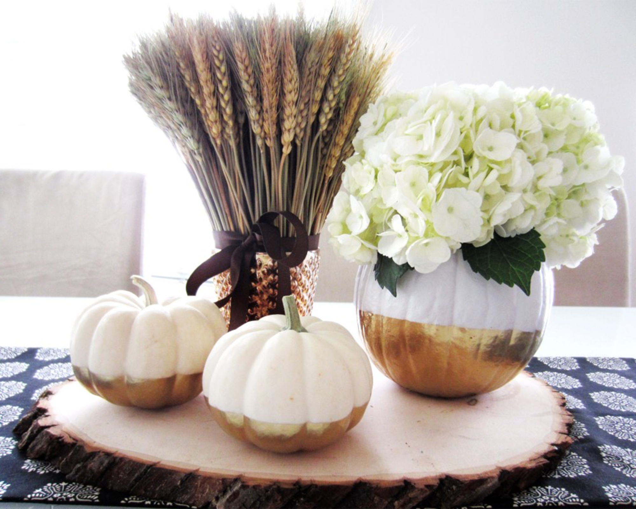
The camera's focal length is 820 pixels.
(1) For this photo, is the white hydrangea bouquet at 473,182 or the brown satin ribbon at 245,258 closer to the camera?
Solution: the white hydrangea bouquet
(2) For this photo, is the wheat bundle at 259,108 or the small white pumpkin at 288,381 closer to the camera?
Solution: the small white pumpkin
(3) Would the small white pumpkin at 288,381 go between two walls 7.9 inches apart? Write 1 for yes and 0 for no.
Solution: 1
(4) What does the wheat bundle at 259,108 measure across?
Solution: 0.213 meters
